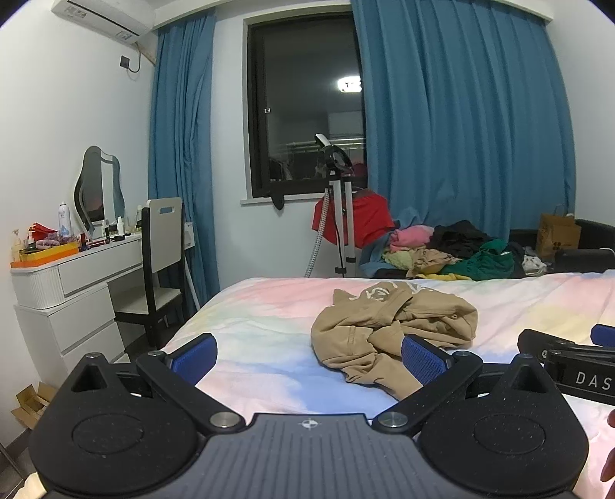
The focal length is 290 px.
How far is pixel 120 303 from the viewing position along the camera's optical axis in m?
1.281

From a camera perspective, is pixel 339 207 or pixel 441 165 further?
pixel 441 165

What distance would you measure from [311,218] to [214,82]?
127.5 centimetres

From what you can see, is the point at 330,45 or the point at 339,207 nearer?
the point at 339,207

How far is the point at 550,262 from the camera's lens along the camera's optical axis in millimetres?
1269

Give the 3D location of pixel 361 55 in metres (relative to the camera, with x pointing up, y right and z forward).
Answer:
(1.344, 0.320, 1.443)

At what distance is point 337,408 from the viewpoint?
330mm

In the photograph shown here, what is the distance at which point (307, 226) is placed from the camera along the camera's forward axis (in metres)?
1.869

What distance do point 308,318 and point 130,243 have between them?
1069mm

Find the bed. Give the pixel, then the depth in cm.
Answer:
(269, 346), 47.3 cm

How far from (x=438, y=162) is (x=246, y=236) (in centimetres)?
138.0

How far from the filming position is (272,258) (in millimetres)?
1955

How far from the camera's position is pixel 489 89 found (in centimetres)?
135.6

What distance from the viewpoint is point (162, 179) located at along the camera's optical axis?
6.008ft

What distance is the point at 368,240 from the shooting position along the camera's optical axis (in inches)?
57.57

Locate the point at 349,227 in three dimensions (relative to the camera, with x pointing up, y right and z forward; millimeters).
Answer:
(193, 193, 1434)

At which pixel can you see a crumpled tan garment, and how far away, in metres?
(388,330), 0.427 metres

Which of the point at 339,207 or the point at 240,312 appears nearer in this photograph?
the point at 240,312

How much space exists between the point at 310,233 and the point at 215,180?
0.784m
